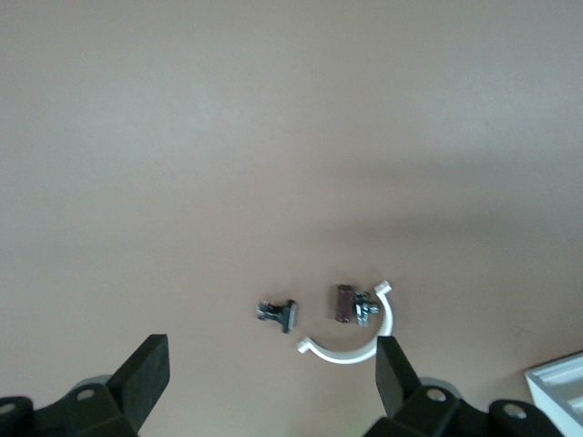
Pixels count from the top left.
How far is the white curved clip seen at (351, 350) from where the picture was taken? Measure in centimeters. I'd say 65.0 cm.
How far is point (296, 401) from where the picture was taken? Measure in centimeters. About 67.4 cm.
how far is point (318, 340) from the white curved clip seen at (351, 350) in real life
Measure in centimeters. 6.4 cm
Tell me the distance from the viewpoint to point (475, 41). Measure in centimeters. Roughly 53.5 cm from the viewpoint.
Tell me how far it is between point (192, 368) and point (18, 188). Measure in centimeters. It comes to 43.5 cm.
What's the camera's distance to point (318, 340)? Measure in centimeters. I'd estimate 64.6 cm.
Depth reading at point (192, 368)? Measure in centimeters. Roughly 66.0 cm from the viewpoint.
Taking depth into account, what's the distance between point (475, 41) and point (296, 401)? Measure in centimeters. About 69.3 cm.
